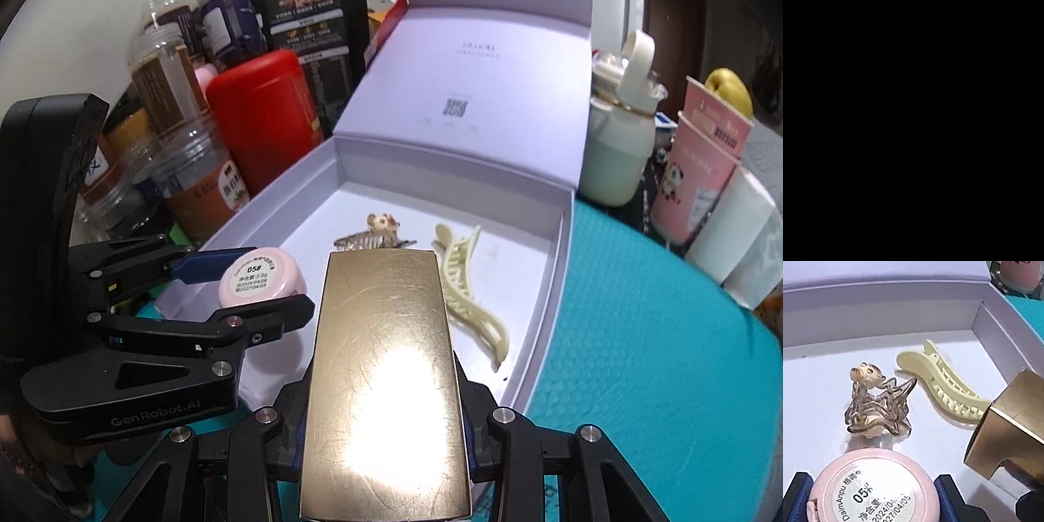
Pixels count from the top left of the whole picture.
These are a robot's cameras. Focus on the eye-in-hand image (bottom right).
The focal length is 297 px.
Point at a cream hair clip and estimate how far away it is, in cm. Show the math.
Location: (944, 388)
Edge pixels: (930, 396), (955, 371)
Size in pixels = sqrt((955 - 930)^2 + (396 - 371)^2) = 35 px
True size ≈ 2.6 cm
Distance from the camera = focal length * true size / size in pixels = 297 * 2.6 / 35 = 22.1 cm
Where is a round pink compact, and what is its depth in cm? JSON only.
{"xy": [873, 512], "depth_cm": 9.8}
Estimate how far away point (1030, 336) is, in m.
0.194
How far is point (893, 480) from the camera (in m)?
0.106
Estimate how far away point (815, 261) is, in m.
0.204
